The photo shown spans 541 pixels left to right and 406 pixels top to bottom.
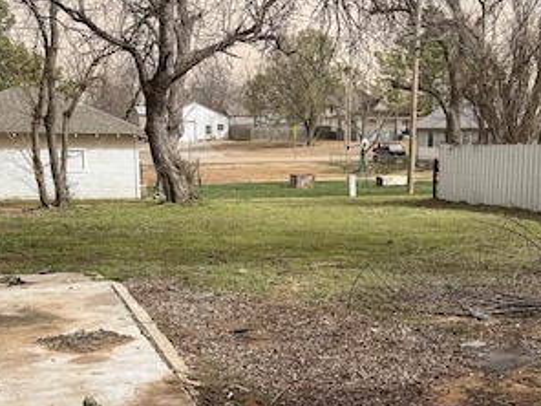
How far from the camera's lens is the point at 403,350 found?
211 inches

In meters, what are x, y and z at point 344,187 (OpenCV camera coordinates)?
(2.81, -0.58, 28.95)

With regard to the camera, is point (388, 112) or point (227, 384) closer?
point (227, 384)

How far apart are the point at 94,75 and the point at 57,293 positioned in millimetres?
14609

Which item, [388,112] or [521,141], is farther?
[388,112]

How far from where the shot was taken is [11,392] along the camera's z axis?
4510mm

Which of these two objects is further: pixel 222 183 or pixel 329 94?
pixel 329 94

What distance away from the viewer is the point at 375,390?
4.51 metres

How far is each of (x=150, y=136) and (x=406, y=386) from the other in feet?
56.6

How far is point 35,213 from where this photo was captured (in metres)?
19.0

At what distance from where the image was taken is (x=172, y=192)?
21196mm

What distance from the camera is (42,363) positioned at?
5.11 metres

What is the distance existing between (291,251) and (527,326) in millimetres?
5117

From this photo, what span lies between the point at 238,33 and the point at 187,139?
64986mm

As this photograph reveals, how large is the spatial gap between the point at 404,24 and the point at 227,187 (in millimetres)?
20999

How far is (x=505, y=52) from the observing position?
2036cm

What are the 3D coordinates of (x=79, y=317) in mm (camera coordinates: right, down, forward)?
(-1573, 947, 6479)

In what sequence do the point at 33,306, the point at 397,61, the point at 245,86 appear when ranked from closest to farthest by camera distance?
the point at 33,306, the point at 397,61, the point at 245,86

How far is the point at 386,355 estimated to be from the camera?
205 inches

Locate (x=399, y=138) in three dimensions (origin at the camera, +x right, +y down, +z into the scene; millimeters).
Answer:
(10725, -5375, 63601)

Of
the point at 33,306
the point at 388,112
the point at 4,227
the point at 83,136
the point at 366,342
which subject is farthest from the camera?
the point at 388,112

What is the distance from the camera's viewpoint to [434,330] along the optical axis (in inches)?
233

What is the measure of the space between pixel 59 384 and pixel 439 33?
50.4ft
